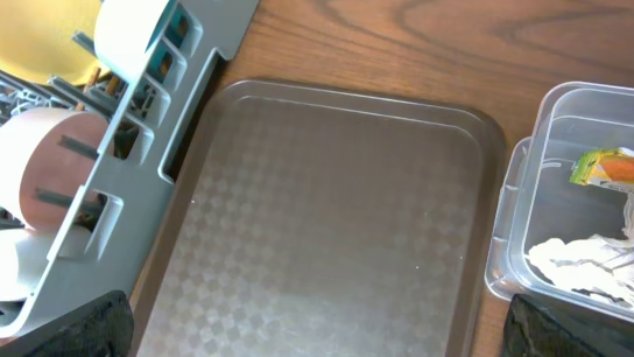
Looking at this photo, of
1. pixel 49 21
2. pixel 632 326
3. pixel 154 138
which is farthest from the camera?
pixel 49 21

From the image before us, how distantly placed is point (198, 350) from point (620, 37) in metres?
0.471

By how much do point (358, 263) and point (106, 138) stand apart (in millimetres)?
239

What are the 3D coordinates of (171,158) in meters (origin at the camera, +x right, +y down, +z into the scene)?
(-0.149, -0.021, 0.386)

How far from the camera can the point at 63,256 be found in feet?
0.980

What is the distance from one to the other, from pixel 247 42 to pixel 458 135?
0.838ft

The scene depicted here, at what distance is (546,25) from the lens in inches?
14.06

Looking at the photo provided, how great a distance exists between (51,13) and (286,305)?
38.2cm

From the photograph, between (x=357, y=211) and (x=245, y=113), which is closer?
(x=357, y=211)

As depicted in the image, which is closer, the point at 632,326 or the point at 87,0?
the point at 632,326

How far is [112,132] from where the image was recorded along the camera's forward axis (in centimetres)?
31.5

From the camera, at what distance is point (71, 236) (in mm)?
303

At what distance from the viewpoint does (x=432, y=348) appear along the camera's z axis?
29.7cm

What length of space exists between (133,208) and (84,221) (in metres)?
0.041

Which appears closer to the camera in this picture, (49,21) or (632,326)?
(632,326)

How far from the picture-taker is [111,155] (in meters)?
0.319

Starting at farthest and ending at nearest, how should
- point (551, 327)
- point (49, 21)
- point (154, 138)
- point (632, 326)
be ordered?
point (49, 21) → point (154, 138) → point (632, 326) → point (551, 327)

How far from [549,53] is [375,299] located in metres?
0.274

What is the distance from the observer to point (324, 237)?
0.345 metres

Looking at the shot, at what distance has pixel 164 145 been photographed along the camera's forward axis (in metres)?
0.370

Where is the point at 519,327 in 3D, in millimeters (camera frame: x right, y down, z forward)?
(46, 34, 85)

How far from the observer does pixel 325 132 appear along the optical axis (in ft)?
1.233

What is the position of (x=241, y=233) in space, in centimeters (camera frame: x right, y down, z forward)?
(-7.3, 5.4, 36.5)
